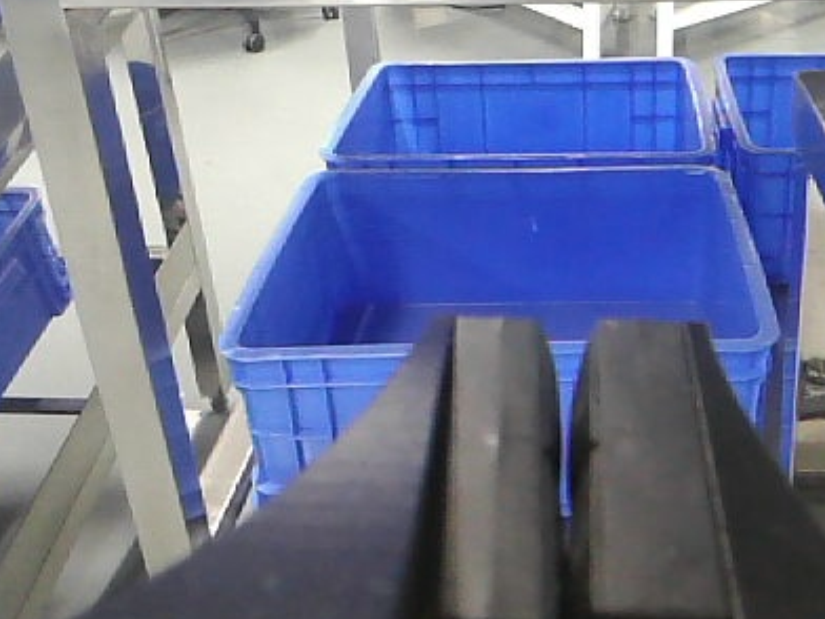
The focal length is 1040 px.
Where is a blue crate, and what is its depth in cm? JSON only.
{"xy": [379, 251], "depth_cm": 107.5}
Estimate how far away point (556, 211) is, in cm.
104.6
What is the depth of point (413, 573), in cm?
7.2
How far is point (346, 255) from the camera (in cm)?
106.8
